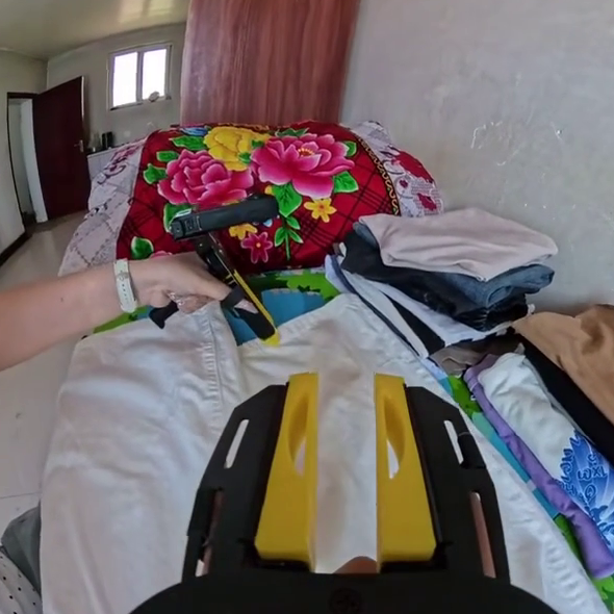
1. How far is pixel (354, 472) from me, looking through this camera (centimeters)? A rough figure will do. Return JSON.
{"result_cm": 35}
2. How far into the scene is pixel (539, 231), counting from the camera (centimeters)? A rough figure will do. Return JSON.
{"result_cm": 68}
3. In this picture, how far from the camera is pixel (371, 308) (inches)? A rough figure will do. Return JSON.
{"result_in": 25}
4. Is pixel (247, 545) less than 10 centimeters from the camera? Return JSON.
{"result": true}
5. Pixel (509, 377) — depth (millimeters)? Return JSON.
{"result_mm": 420}
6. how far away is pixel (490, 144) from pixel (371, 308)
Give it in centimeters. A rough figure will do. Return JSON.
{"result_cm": 70}
